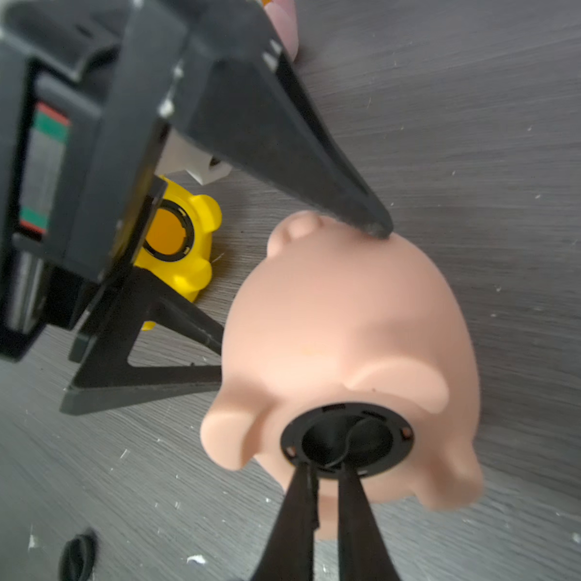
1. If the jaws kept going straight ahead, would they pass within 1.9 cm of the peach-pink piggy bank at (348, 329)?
no
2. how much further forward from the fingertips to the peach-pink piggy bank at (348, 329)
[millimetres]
15
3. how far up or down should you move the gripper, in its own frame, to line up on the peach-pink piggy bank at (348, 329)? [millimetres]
up 38
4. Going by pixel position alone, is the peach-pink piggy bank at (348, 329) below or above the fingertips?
above
